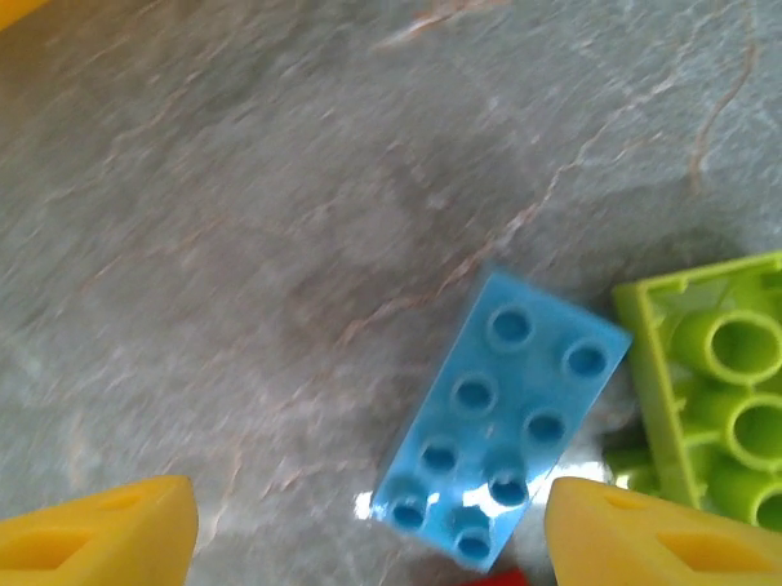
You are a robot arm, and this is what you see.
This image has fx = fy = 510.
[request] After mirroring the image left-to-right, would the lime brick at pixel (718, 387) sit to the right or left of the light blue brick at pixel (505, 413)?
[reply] Left.
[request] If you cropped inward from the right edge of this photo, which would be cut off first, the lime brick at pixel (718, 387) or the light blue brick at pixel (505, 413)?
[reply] The lime brick.
